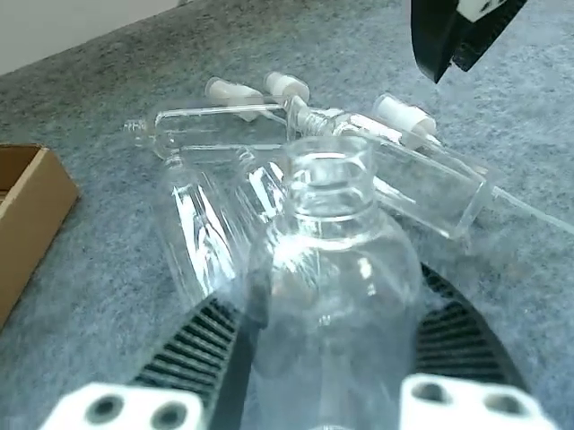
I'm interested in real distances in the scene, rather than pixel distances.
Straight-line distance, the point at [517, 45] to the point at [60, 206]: 35.4 centimeters.
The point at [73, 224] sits 24.9 centimeters from the camera.
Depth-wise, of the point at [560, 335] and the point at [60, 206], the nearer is the point at [560, 335].
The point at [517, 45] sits 32.4 centimeters from the camera.
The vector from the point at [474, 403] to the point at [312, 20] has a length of 37.5 centimeters.
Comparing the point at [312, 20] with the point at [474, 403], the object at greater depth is the point at [312, 20].
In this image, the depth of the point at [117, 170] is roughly 27.6 centimeters.
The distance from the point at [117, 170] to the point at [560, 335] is 26.9 centimeters.
